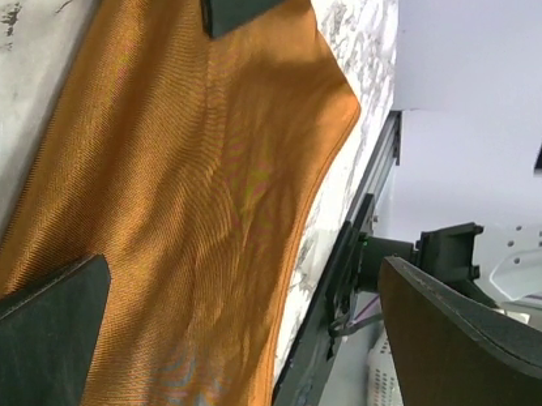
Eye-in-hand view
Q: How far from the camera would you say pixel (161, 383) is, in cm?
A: about 19.5 centimetres
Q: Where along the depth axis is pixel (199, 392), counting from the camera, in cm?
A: about 23.0 centimetres
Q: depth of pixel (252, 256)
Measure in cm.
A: about 27.5 centimetres
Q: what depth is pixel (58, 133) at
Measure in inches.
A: about 5.0 inches
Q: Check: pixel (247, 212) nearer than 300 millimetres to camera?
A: yes
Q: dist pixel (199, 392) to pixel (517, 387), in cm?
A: about 18.2 centimetres
